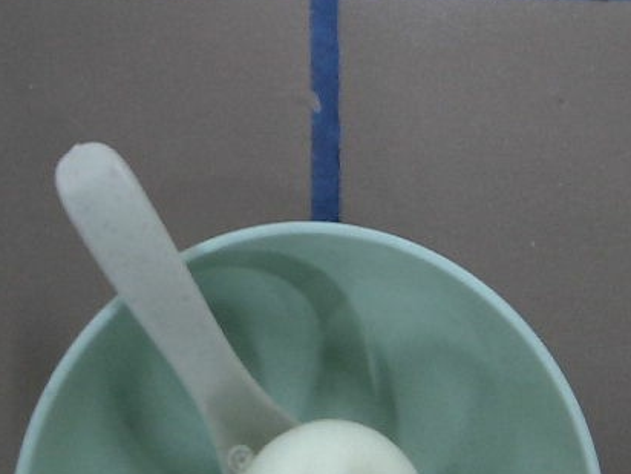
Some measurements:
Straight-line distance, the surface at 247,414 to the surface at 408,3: six inches.
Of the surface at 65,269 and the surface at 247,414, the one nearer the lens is the surface at 247,414.
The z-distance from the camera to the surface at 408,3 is ten inches.
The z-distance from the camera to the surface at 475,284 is seven inches.
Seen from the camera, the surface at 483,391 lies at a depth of eight inches.
